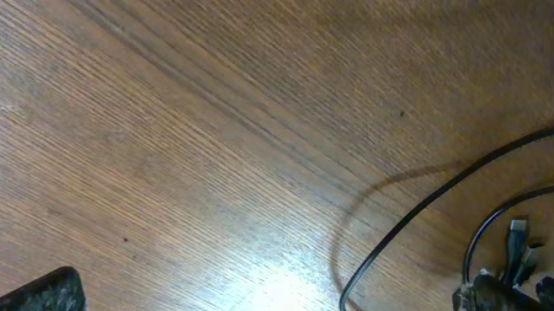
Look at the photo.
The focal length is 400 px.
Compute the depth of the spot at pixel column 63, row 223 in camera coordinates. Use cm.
Around 21.1 cm.
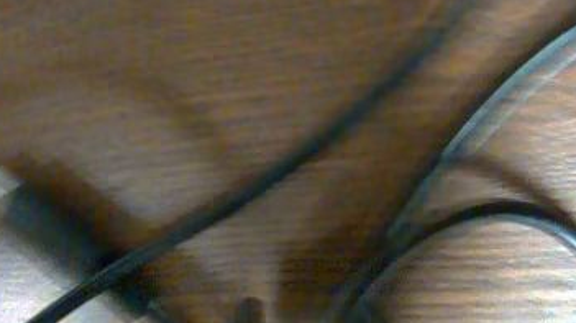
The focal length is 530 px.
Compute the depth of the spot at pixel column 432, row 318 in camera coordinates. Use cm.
Around 9.5 cm.
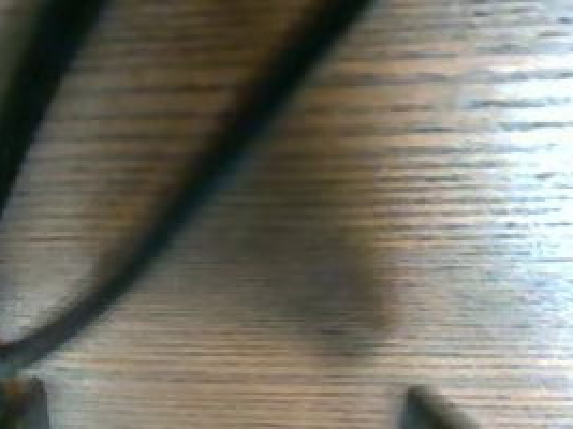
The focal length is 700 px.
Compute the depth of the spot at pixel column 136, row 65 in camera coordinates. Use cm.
Around 7.3 cm.
